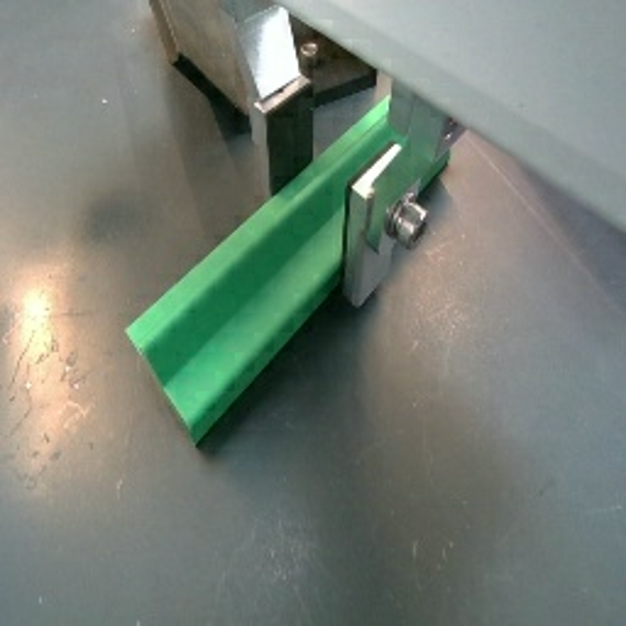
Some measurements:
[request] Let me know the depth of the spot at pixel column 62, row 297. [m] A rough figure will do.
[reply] 0.15 m
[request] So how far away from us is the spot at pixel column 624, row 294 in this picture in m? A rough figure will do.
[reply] 0.15 m
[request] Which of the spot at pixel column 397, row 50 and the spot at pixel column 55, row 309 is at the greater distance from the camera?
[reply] The spot at pixel column 55, row 309
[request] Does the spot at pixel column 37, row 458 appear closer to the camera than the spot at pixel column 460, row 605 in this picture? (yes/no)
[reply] No
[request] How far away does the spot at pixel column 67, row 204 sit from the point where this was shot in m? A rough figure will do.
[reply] 0.18 m
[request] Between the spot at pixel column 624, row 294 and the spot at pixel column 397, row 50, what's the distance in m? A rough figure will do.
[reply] 0.13 m
